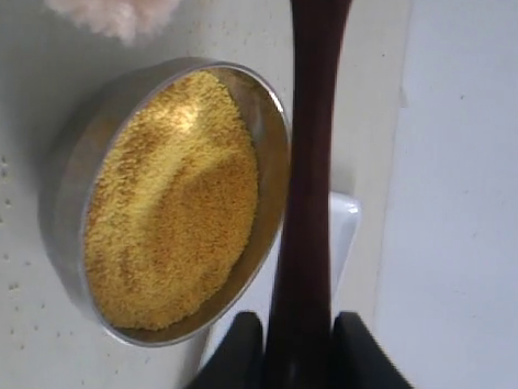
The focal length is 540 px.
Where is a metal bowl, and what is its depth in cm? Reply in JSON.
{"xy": [86, 140], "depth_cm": 20.8}
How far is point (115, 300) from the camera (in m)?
0.244
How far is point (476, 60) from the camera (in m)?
0.508
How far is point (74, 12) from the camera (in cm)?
24.5
